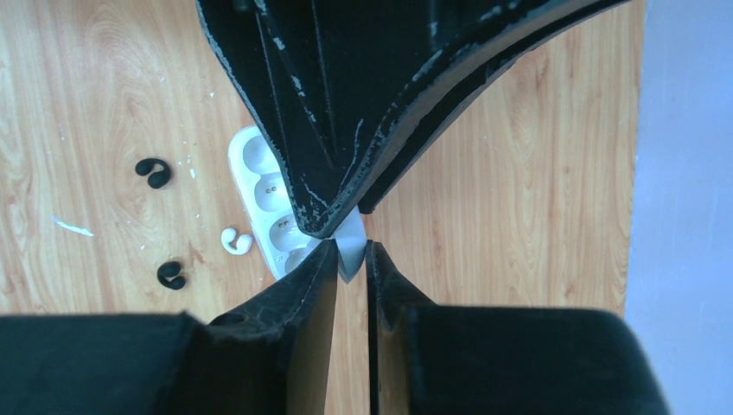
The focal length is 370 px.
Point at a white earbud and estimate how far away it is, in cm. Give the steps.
Location: (243, 244)
Edge pixels: (221, 236), (249, 248)
Span in pixels = sqrt((249 - 221)^2 + (248 - 236)^2) = 30 px
Actual span ≈ 2.6 cm
Distance from the camera = focal length * actual span / span in pixels = 370 * 2.6 / 30 = 32.1 cm
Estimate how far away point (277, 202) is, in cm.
14.0
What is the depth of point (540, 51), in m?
0.389
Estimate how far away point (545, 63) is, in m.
0.393
